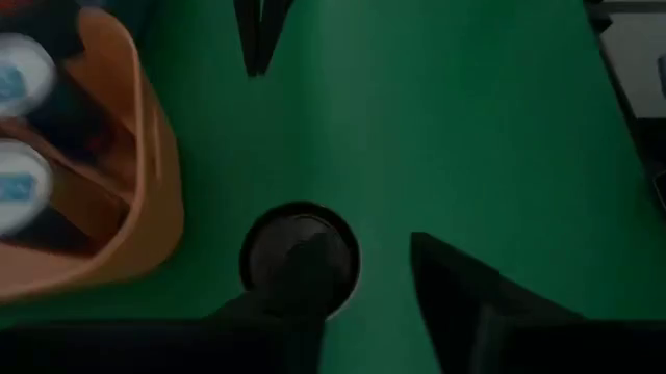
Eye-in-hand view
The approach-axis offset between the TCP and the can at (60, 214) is 7.0 centimetres.
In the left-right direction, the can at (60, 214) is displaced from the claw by 16.1 centimetres left.
